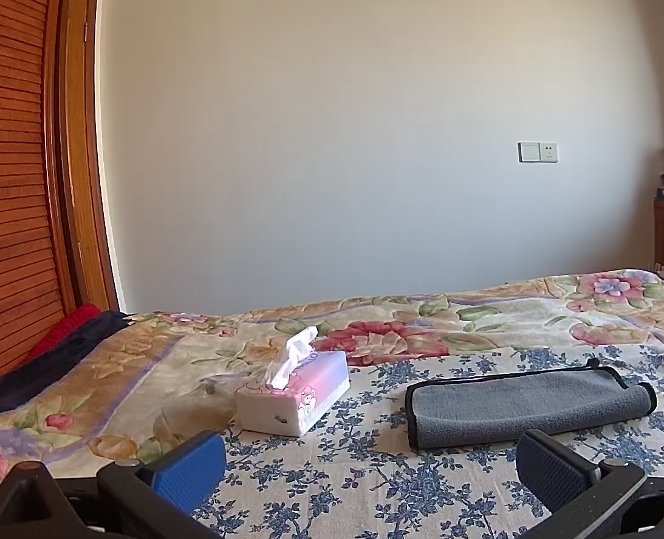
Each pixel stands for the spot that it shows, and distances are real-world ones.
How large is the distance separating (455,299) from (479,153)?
2.933 ft

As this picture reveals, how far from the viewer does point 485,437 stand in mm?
412

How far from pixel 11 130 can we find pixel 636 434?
1.147 meters

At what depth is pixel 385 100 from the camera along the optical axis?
1679 mm

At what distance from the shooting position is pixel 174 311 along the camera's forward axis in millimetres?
1918

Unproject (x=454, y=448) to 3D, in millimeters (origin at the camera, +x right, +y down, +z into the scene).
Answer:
(122, 179, 418)

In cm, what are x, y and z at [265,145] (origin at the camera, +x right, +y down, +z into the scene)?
(-26.8, -49.8, 175.3)

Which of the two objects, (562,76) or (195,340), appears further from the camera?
(562,76)

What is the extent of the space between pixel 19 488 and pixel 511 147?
72.48 inches

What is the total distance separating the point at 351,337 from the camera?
0.888m

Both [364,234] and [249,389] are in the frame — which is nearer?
[249,389]

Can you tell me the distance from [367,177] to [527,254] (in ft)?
2.332

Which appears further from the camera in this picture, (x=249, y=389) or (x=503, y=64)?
(x=503, y=64)

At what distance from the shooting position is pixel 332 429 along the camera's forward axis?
1.635 ft

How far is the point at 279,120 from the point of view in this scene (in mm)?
1730

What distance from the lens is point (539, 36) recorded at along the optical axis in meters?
1.561

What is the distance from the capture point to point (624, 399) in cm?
39.7
